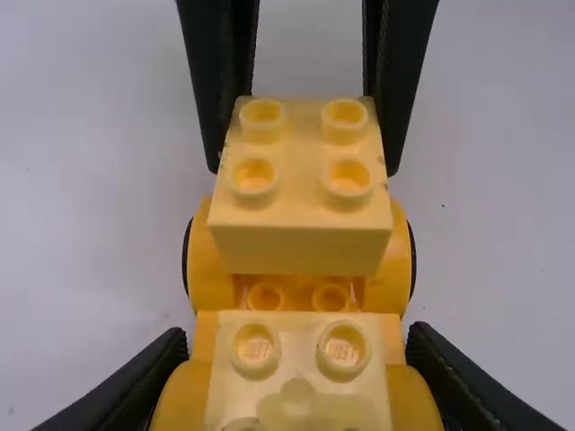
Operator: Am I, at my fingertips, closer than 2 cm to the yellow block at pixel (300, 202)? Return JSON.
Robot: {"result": false}
